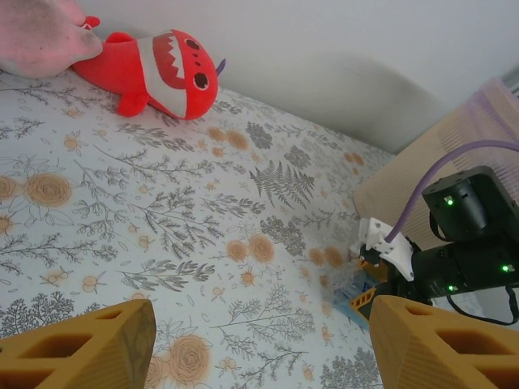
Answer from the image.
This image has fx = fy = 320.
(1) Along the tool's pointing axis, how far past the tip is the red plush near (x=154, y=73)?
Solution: Something like 0.359m.
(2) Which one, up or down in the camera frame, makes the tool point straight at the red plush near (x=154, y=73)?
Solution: Up from the camera's view.
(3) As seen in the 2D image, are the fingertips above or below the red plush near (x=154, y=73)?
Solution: In the 2D image, the fingertips are below the red plush near (x=154, y=73).
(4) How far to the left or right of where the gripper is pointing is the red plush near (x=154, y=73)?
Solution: Around 0.135m left.
